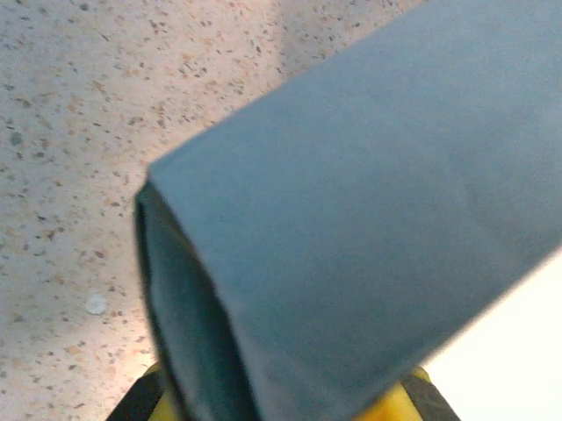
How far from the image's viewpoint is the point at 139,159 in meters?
0.146

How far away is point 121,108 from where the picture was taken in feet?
0.476

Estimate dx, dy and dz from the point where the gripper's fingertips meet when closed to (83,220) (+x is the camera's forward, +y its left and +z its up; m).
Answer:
(0.044, 0.081, 0.030)

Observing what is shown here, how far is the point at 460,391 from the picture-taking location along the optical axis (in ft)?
0.654

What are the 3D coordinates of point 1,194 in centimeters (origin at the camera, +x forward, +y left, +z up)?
(12.7, 10.5, 0.6)

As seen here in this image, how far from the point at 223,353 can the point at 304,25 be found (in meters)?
0.171

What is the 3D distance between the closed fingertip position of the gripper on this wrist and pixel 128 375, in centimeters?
8.4

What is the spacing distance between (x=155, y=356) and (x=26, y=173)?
0.292ft

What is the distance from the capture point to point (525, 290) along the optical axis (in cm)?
22.2

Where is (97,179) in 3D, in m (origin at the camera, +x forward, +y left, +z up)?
(0.140, 0.076, 0.013)

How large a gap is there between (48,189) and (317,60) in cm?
14.0

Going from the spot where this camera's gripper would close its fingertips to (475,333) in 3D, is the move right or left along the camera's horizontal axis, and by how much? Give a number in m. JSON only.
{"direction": "right", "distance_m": 0.118}

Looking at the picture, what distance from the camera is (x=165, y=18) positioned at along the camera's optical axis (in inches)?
6.10

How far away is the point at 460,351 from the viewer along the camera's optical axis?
0.202 metres

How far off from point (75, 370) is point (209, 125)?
0.115 meters

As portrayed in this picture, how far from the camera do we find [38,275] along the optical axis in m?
0.130

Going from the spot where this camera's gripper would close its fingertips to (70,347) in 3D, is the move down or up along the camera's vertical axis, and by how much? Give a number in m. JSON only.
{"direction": "down", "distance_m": 0.019}

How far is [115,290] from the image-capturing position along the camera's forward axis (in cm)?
13.9

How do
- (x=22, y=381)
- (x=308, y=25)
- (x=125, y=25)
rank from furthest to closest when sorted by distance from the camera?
1. (x=308, y=25)
2. (x=125, y=25)
3. (x=22, y=381)

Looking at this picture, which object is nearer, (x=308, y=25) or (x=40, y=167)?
(x=40, y=167)

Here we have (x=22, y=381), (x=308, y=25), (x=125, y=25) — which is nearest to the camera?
(x=22, y=381)

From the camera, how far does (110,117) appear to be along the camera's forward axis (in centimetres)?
14.3

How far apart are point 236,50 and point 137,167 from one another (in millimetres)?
75

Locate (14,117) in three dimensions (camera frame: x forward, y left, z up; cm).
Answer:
(13.1, 10.3, 3.6)

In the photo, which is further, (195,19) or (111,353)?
(195,19)

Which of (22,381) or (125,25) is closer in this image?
(22,381)

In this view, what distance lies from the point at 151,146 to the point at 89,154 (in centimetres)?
2.5
